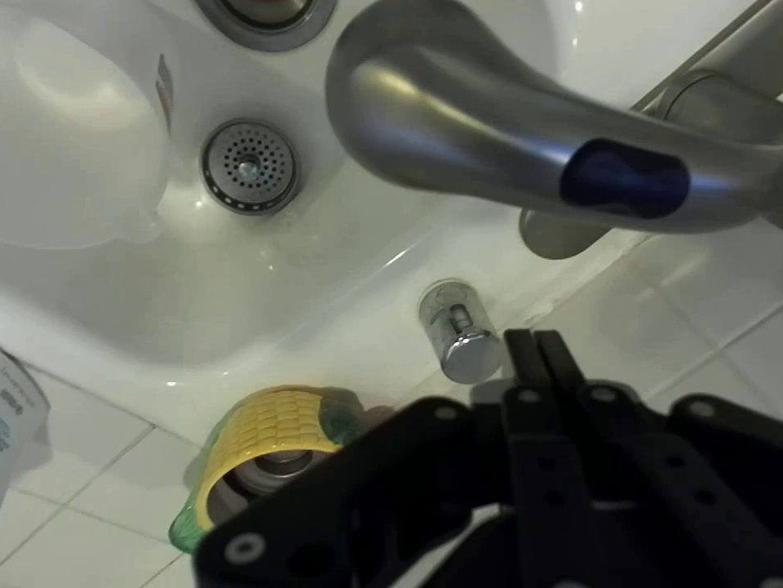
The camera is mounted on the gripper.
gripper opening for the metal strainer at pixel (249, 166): 8.0 cm.
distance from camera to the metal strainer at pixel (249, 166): 52.0 cm.
